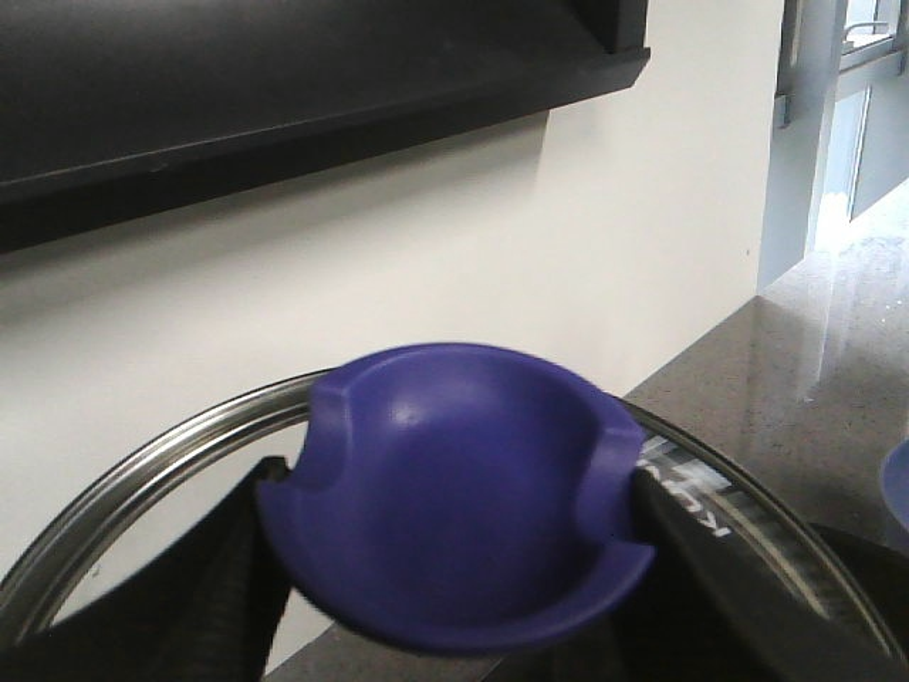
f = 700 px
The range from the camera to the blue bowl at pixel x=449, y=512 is 11 centimeters.
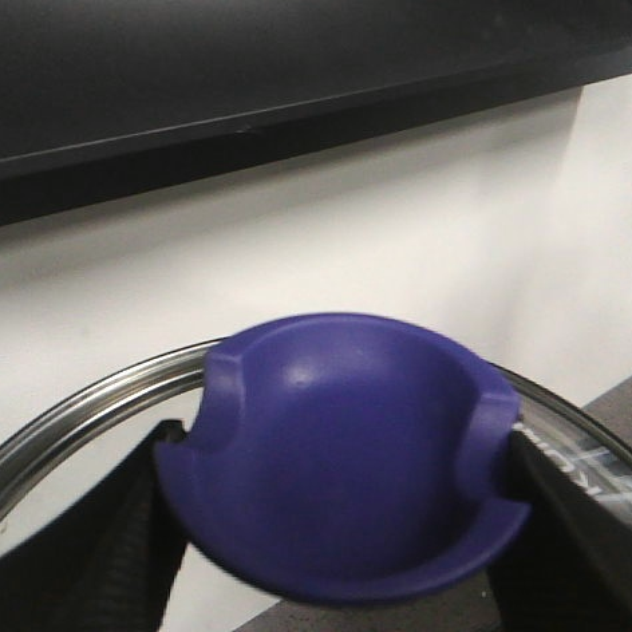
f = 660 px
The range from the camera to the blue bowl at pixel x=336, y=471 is 11 centimeters.
